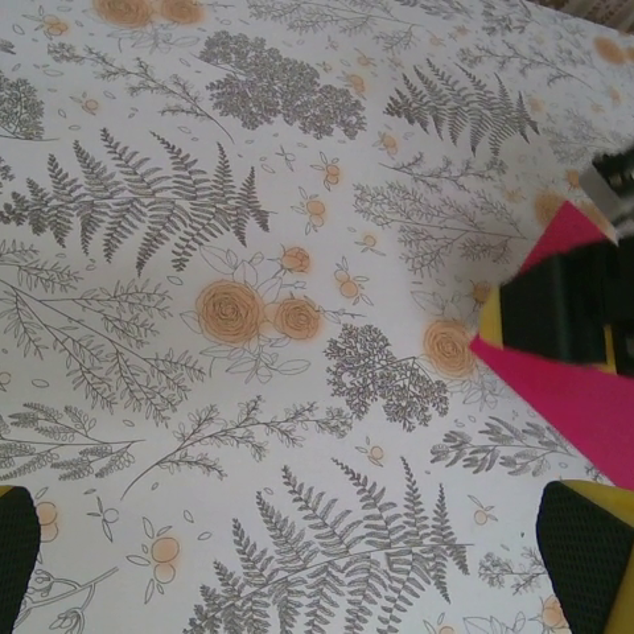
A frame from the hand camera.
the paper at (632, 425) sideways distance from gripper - 240 mm right
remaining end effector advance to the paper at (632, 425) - 213 mm
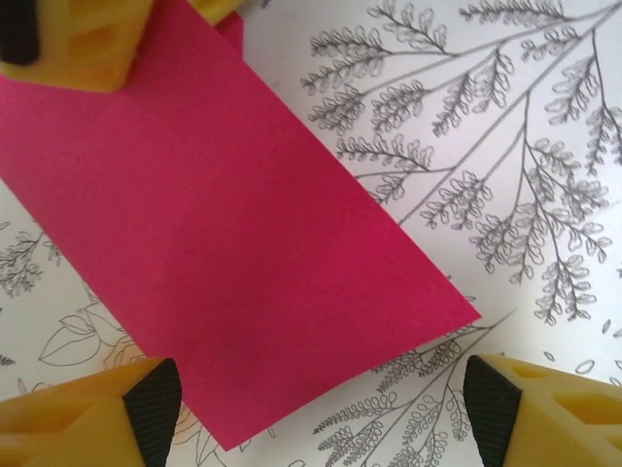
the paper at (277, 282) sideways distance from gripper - 12 mm left
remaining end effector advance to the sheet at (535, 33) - 41 mm
